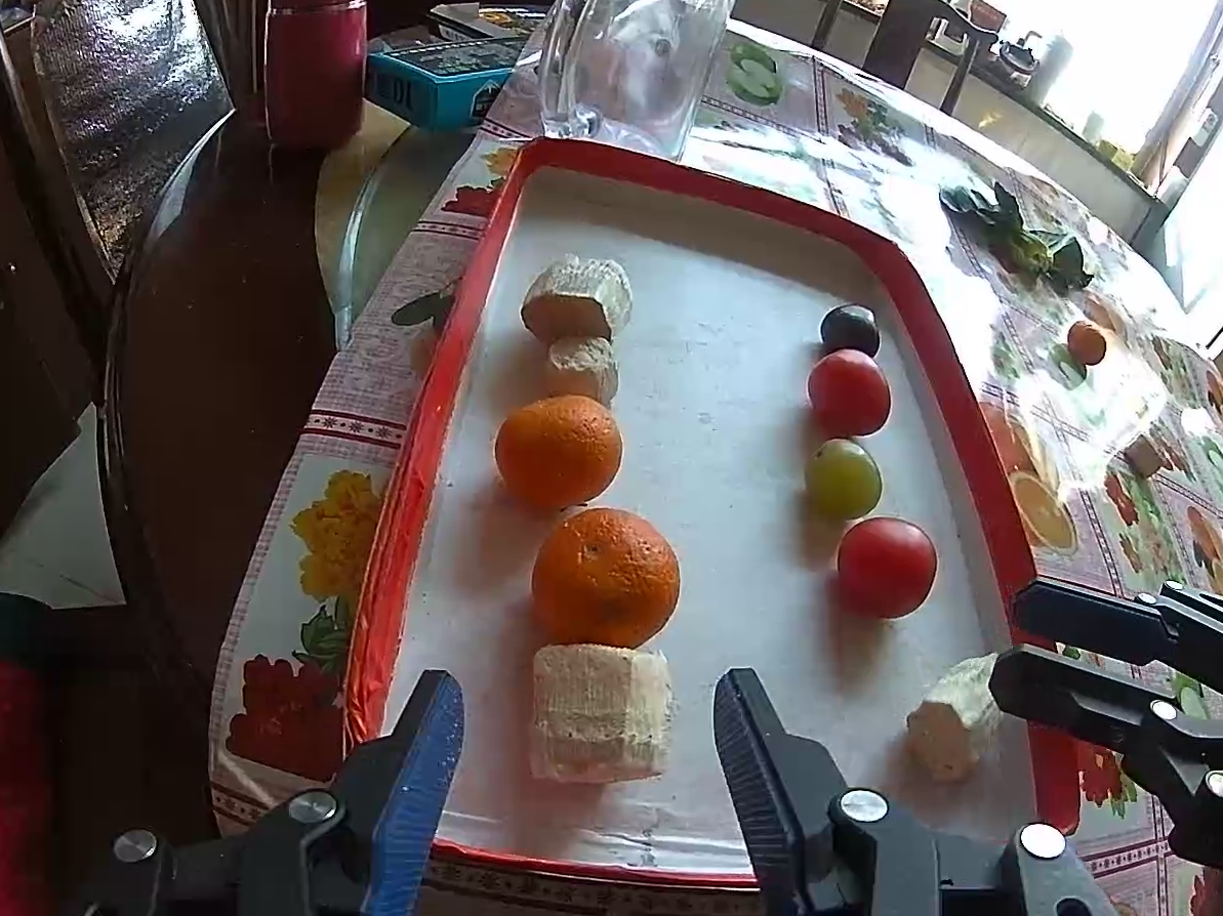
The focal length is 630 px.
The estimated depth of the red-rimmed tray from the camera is 282 mm.
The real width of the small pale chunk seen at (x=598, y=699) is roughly 30 mm.
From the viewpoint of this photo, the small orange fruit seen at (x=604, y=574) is 145 mm away.
